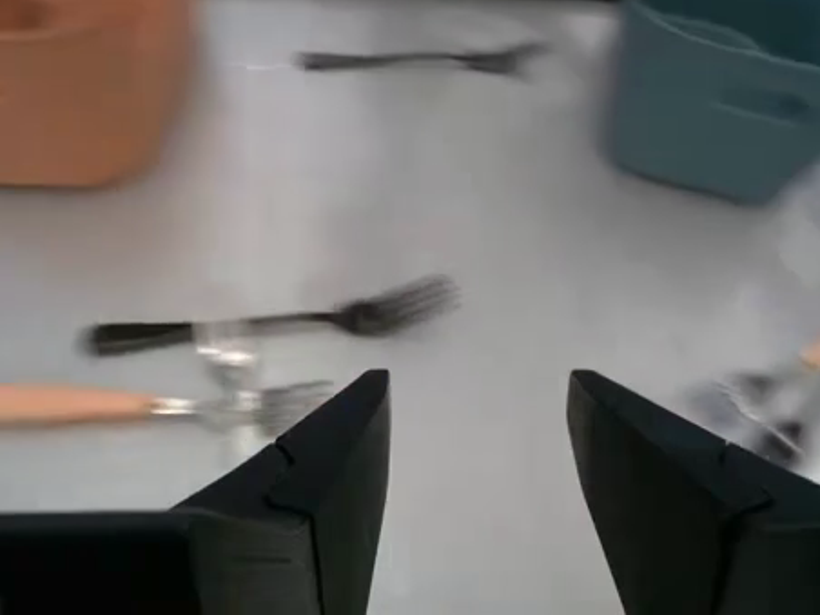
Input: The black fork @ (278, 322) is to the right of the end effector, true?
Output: no
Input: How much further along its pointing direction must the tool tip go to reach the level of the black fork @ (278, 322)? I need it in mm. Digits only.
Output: 228
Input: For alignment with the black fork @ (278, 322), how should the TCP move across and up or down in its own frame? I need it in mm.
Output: left: 99; down: 80
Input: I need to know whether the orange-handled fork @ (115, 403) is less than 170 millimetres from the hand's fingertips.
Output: no
